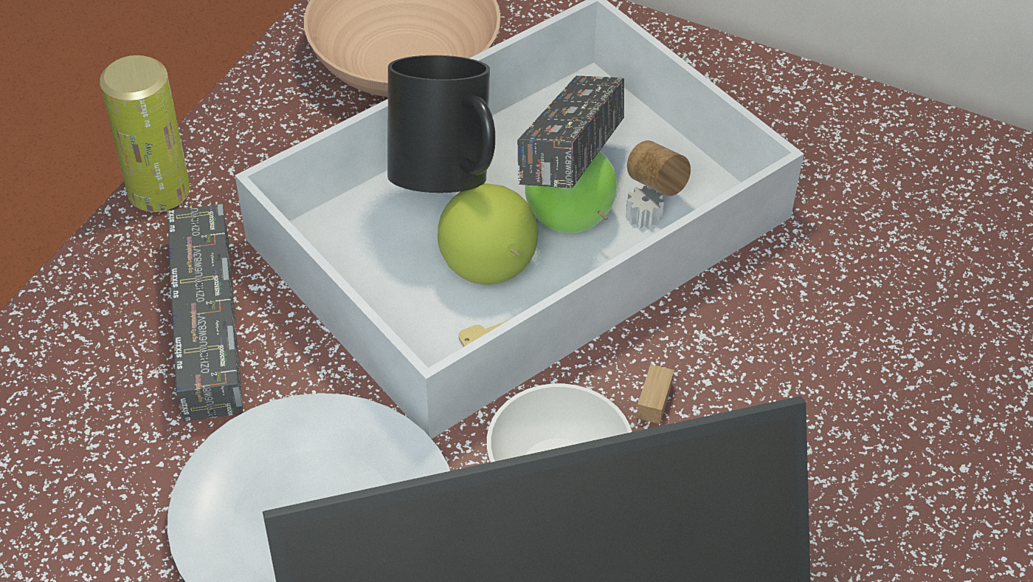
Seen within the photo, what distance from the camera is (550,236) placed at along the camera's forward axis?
132.4cm

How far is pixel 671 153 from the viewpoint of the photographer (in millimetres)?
1307

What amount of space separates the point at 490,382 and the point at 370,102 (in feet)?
1.177

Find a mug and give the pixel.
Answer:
(439, 123)

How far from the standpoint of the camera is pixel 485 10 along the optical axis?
57.56 inches

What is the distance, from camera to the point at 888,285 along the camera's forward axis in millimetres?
1297

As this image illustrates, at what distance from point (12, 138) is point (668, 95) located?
1.533 metres

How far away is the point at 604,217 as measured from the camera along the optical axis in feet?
4.218

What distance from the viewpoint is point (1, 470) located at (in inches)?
45.94

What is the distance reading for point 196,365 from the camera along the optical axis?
3.888 ft

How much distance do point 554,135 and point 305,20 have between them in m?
0.348

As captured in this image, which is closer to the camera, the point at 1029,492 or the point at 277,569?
the point at 277,569

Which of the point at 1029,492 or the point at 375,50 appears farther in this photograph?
the point at 375,50

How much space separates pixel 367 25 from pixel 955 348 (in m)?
0.617

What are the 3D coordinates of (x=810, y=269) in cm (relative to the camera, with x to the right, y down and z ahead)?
(24.3, -1.7, 130.7)

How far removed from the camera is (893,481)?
1.170 metres

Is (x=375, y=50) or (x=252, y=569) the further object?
(x=375, y=50)

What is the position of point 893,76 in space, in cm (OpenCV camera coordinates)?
(36.8, -20.9, 154.4)

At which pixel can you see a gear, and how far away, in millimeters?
(644, 207), 1319 millimeters
